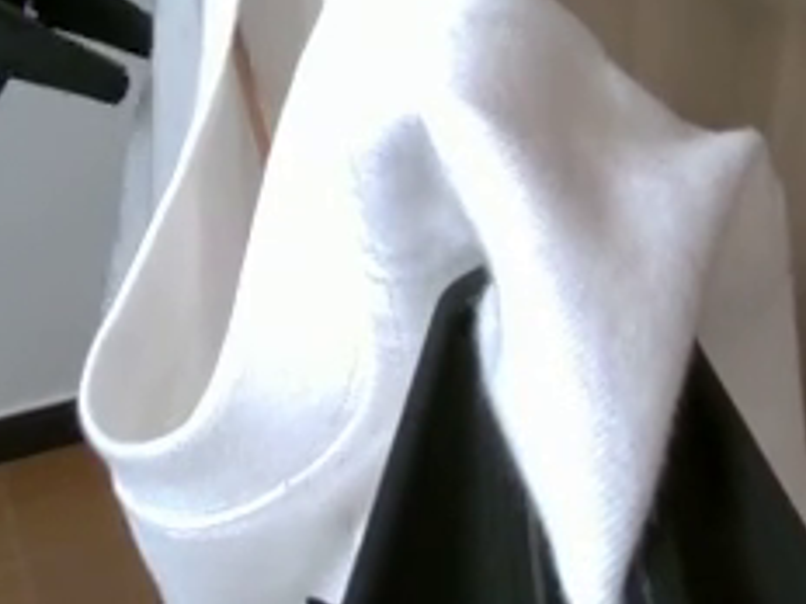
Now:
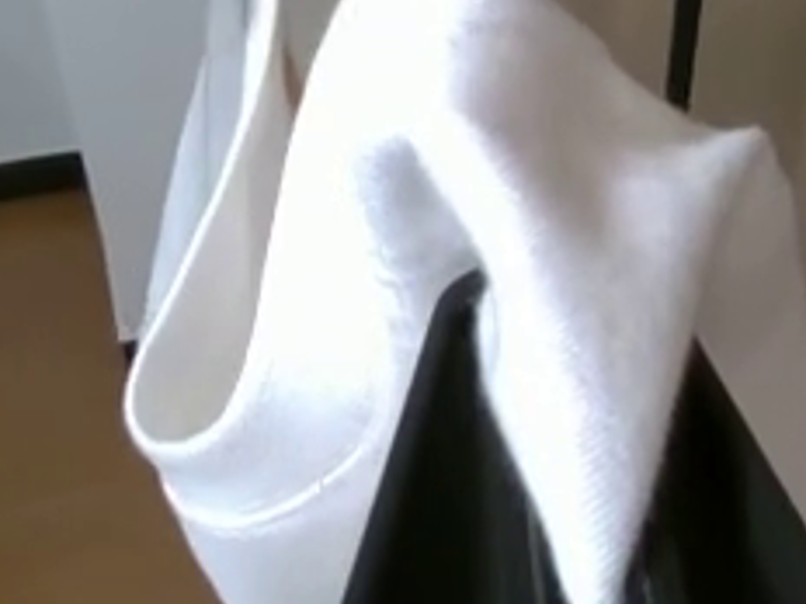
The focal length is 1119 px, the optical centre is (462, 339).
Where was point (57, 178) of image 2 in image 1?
out of view
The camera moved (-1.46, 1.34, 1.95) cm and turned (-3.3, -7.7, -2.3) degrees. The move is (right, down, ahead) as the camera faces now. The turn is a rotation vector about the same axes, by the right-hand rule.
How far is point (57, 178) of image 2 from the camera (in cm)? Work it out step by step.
Same point in image 1: out of view, so can't triangulate
Depth by eye ≈ 236.6 cm
